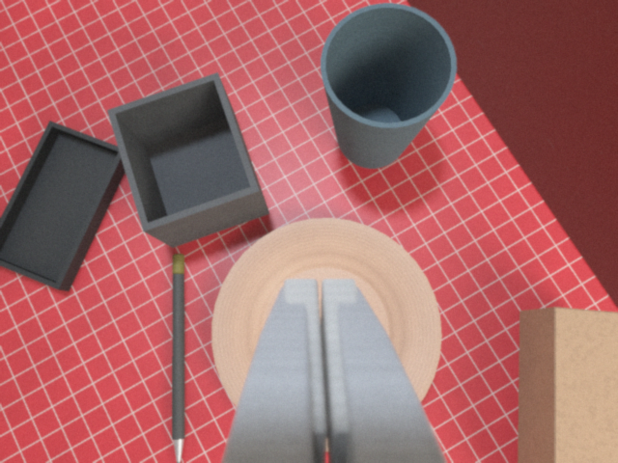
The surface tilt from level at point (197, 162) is 0 deg.
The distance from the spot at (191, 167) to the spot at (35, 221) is 12.5 centimeters.
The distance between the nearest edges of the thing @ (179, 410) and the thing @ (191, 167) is 0.6 centimeters.
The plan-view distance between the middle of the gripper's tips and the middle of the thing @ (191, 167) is 14.4 centimeters.
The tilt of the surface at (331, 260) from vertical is 63 deg.
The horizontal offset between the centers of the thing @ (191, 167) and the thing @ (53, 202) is 10.9 centimeters.
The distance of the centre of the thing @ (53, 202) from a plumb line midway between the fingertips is 21.8 centimeters.
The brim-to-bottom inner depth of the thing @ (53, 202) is 1.3 centimeters.
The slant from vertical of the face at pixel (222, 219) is 0 deg.
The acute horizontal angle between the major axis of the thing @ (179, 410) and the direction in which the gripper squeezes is 88 deg.
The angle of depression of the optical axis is 79 deg.
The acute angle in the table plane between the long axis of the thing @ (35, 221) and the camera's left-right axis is 68 deg.
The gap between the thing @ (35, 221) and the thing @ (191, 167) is 0.8 centimeters.
